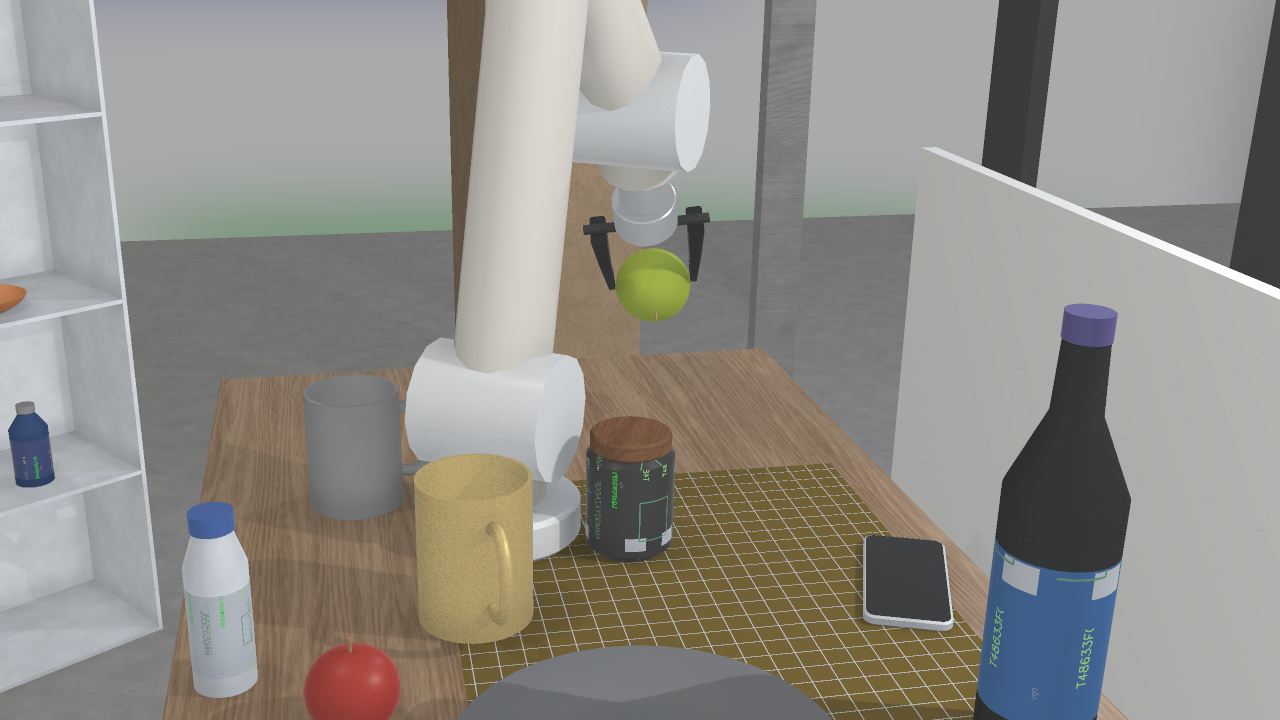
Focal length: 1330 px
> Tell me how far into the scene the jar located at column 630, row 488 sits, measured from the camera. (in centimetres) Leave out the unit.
108.0
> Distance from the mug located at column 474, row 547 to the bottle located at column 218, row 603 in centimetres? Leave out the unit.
17.8
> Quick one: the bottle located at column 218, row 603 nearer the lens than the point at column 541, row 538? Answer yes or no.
Yes
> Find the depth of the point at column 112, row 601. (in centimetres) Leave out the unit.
255.3
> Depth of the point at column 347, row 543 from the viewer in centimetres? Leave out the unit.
112.9
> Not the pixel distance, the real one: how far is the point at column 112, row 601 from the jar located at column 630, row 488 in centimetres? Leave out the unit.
181.9
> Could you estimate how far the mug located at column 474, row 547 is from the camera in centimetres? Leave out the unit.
95.7
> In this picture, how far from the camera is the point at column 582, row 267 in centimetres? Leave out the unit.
278.5
